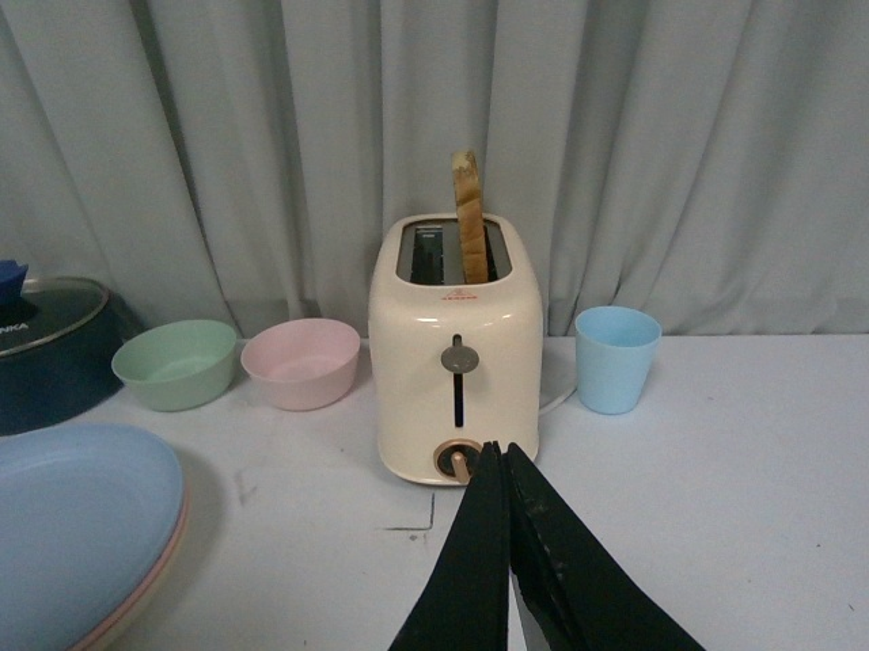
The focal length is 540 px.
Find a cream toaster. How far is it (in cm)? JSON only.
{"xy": [456, 346], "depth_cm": 34.8}
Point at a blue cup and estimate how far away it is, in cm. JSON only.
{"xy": [617, 366], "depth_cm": 47.4}
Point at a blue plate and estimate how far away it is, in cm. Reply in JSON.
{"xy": [91, 494], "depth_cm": 42.8}
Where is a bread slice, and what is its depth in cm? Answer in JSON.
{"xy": [466, 179], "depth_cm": 39.9}
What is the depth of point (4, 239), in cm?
56.2
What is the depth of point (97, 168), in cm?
50.5
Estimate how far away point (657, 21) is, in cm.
42.2
